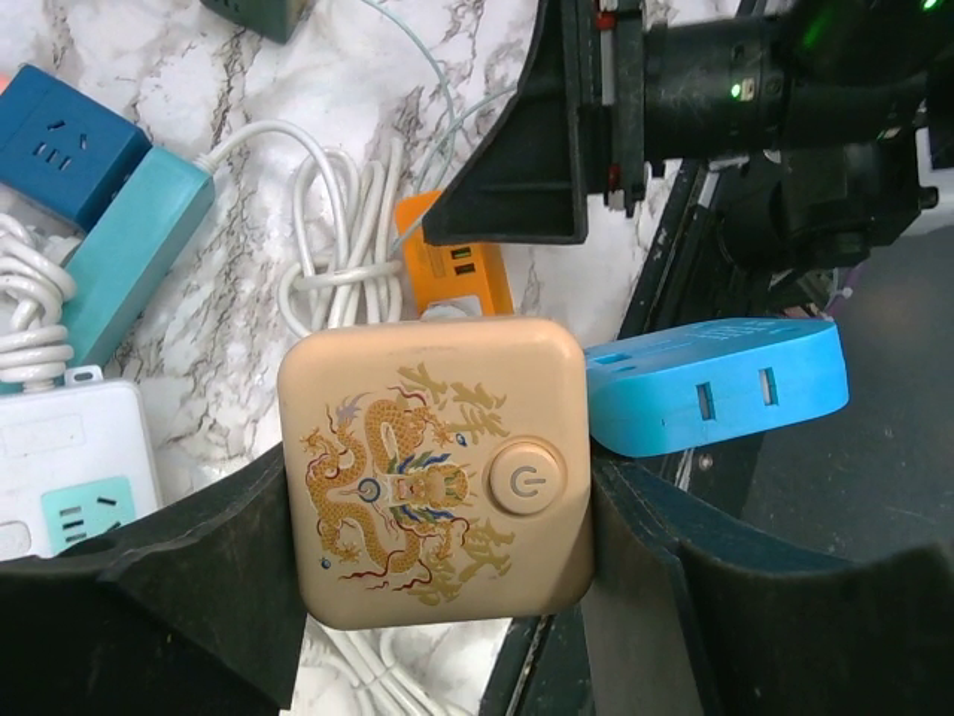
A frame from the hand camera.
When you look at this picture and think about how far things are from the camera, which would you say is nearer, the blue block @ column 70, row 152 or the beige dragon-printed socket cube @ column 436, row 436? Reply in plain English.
Going with the beige dragon-printed socket cube.
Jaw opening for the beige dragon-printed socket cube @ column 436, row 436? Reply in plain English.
I'd put it at 5.4 centimeters.
